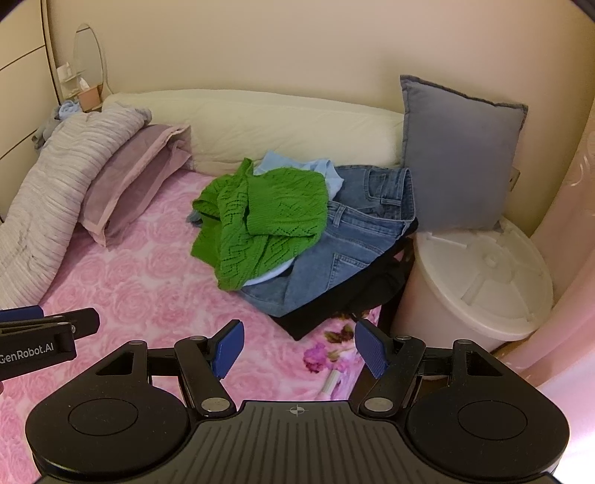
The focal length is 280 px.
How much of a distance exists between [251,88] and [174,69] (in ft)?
1.271

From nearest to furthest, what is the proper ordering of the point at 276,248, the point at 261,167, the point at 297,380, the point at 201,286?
1. the point at 297,380
2. the point at 276,248
3. the point at 201,286
4. the point at 261,167

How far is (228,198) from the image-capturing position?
0.583 m

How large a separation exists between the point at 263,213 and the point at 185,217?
339 mm

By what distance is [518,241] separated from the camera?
0.679 metres

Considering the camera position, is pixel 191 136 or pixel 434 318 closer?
pixel 434 318

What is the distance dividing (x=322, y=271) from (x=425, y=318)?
33.9 centimetres

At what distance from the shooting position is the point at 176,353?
0.084 metres

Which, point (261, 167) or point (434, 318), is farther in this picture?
point (261, 167)

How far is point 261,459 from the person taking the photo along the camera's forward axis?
0.042m

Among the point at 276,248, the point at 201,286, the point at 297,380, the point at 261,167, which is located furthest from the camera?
the point at 261,167

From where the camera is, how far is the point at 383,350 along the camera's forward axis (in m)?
0.094

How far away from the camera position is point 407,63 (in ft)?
1.979

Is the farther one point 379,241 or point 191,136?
point 191,136

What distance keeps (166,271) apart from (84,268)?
30.2 cm

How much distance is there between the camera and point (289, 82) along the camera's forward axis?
2.557 feet

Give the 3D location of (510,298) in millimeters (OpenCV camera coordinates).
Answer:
(539, 99, 555)

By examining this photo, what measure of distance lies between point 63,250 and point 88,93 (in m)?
1.102

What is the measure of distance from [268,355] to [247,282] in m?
0.147

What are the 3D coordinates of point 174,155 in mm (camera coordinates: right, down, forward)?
(-421, -354, 840)

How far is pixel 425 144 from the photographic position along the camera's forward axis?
21.98 inches

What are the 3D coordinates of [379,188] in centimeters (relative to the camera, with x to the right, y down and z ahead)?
(19.2, -16.6, 62.2)

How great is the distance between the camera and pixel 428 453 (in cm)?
4.0
